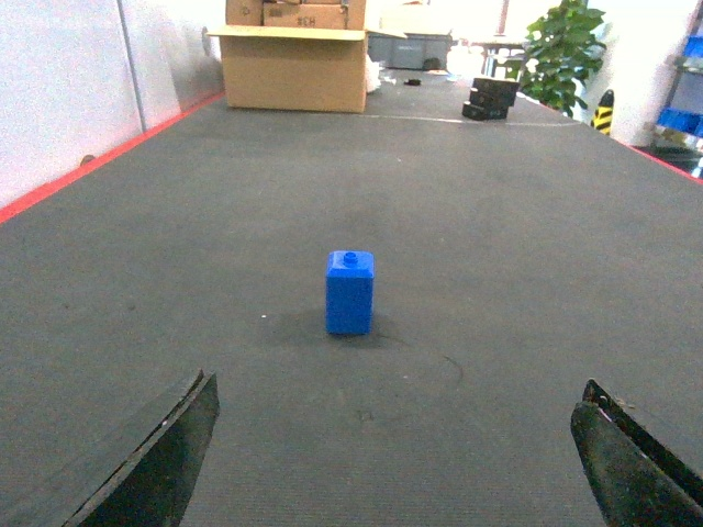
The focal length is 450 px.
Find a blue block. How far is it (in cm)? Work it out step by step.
Position in the image: (349, 268)
Opposite edges: (347, 332), (351, 251)
Size in pixels = sqrt((351 - 347)**2 + (332 - 251)**2) = 81 px
Real size ~ 8.2 cm
Distance from the camera = focal length * real size / size in pixels = 450 * 8.2 / 81 = 45.6 cm
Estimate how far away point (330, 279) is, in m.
0.42
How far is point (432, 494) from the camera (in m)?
0.31
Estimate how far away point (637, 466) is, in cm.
8.0
